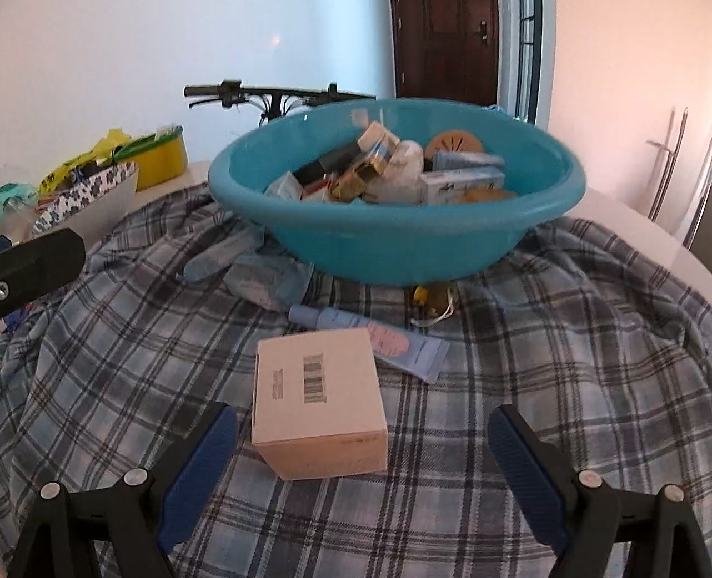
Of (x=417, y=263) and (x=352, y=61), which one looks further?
(x=352, y=61)

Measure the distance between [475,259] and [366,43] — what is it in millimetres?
2919

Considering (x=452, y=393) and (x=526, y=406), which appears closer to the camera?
(x=526, y=406)

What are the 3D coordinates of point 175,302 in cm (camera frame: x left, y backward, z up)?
(17.4, -29.7, -1.0)

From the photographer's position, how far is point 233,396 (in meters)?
0.217

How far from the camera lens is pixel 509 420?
0.091 m

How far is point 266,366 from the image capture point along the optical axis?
6.44 inches

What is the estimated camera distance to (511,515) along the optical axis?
14.3 centimetres

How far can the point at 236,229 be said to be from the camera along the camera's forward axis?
0.351 meters

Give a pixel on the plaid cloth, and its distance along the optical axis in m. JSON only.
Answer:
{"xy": [417, 525], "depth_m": 0.148}

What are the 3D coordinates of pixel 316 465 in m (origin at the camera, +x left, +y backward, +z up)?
(0.020, -0.156, -0.089)

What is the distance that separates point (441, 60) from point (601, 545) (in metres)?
4.202

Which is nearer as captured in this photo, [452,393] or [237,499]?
[237,499]

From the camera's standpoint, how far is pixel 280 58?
1.363 meters

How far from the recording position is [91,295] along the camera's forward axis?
0.883 feet

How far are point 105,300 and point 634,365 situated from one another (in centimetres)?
46.8

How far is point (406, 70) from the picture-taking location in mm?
3381

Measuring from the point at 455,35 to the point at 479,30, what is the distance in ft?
0.920
